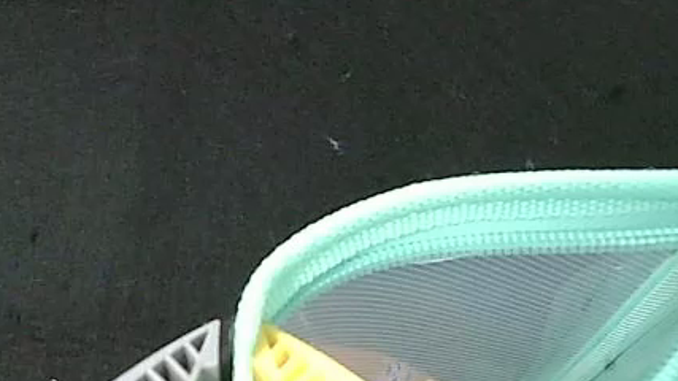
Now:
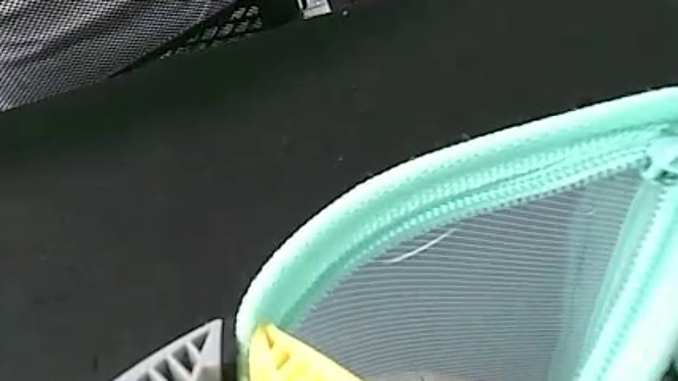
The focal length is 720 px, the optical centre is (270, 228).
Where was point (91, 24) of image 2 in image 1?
out of view
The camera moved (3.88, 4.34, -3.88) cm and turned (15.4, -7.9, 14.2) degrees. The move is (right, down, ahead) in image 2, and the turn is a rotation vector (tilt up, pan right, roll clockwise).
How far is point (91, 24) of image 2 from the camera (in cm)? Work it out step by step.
Match in image 1: out of view, so can't triangulate
Depth by eye ≈ 60.1 cm
